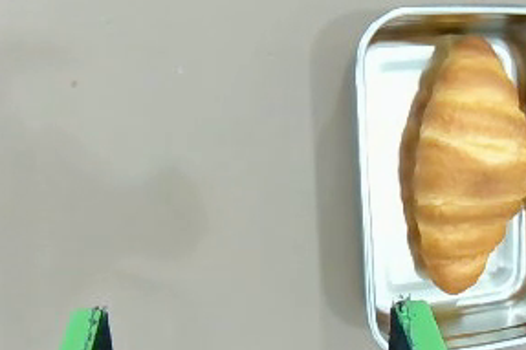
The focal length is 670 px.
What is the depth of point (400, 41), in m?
0.38
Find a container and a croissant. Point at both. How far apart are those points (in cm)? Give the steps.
Container: pixel (523, 297), depth ≈ 39.0 cm
Croissant: pixel (466, 156), depth ≈ 34.5 cm
Gap in the image plane ≈ 10.2 cm
Depth gap = 39.0 - 34.5 = 4.5 cm
Distance = √(gap in the image plane² + depth gap²) = √(10.2² + 4.5²) = 11.1 cm
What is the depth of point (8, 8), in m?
0.35
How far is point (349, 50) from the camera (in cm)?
37.8
